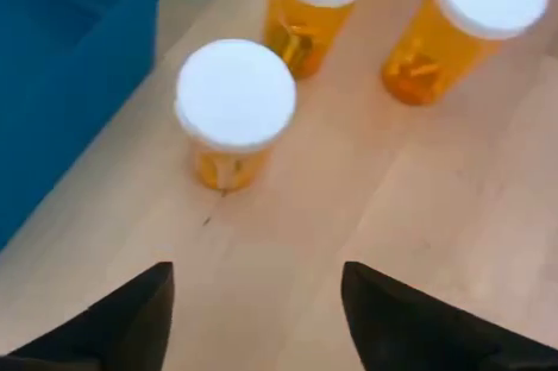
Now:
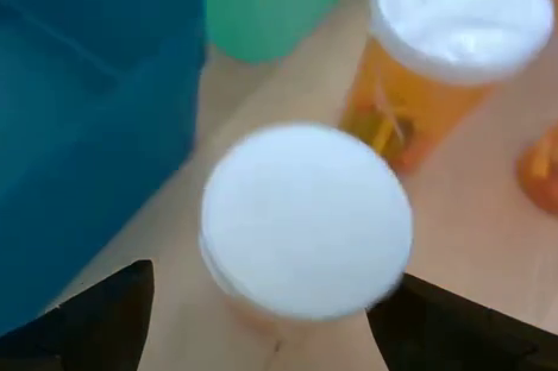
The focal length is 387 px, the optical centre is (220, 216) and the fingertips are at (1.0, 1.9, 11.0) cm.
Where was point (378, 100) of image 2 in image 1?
[282, 21]
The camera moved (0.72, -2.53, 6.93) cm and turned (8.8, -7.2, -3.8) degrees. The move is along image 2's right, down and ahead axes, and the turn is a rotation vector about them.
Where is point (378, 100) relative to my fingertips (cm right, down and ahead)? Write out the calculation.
Match in image 1: (282, 21)
Lens distortion: small
With the camera's turn undone = (282, 21) rotated by (-8.8, 7.2, 3.8) degrees = (338, 92)
Disparity in x = 338 - 378 = -40 px
Pixels from centre = 338 - 220 = 118 px
Depth = (focal length * move right - pixels from centre * move ahead) / disparity = (387 * 0.72 - 118 * 6.93) / (-40) = (278.64 - 817.74) / (-40) = -539.1 / (-40) = 13.5 cm
Right of the camera = (x - centre x) * depth / focal length = (378 - 220) * 13.5 / 387 = 5.5 cm
Down from the camera = (y - centre y) * depth / focal length = (100 - 216) * 13.5 / 387 = -4.0 cm
From the fingertips = (right, down, depth) - fingertips = (5.5, -4.0, 13.5) - (1.0, 1.9, 11.0) = (4.5, -5.9, 2.5) cm
If I closed now, would that point be between the fingertips? no
